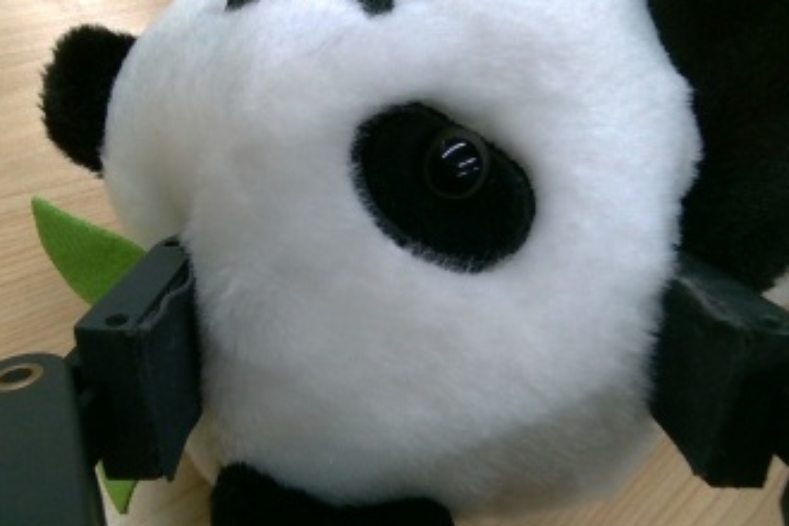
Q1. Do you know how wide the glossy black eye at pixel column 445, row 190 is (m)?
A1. The width of the glossy black eye at pixel column 445, row 190 is 0.018 meters.

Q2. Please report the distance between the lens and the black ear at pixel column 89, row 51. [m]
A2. Relative to the camera, the black ear at pixel column 89, row 51 sits at a depth of 0.094 meters.

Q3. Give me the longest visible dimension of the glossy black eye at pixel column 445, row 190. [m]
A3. The longest side of the glossy black eye at pixel column 445, row 190 is approximately 0.026 meters.

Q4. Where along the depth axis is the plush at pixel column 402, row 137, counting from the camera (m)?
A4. The plush at pixel column 402, row 137 lies at roughly 0.070 meters from the camera.

